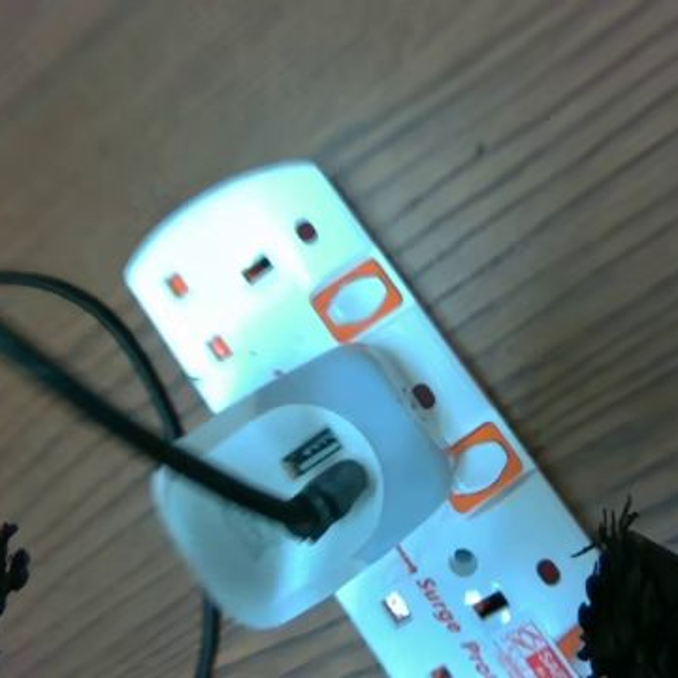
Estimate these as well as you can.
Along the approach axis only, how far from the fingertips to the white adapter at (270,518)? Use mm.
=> 7 millimetres more.
